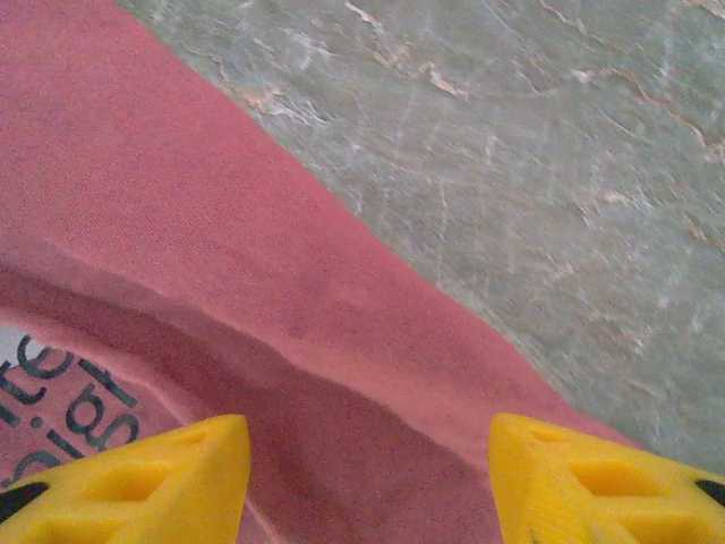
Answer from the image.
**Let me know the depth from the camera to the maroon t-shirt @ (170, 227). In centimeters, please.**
11.9 centimeters

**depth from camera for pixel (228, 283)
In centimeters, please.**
11.9 centimeters

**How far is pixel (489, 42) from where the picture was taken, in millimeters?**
131 millimeters

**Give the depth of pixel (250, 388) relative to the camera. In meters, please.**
0.116 meters

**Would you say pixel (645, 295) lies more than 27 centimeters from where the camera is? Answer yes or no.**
no

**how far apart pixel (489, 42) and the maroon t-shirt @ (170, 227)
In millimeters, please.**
107 millimeters

